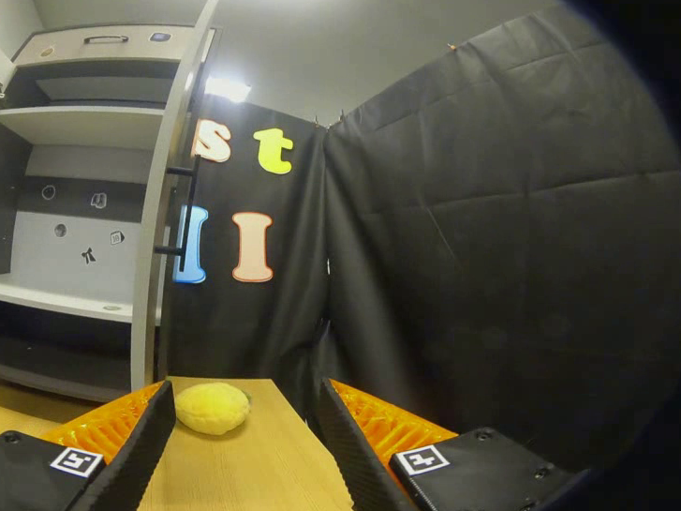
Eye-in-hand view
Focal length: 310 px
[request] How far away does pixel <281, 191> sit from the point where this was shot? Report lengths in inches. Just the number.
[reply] 46.1
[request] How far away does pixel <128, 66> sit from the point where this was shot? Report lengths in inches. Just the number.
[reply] 17.0
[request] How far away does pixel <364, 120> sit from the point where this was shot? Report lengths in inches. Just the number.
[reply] 42.3
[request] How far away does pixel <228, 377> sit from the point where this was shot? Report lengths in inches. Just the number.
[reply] 40.8
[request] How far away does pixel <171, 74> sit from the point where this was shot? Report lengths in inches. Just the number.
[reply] 19.9
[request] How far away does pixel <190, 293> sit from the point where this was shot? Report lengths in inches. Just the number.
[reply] 37.3
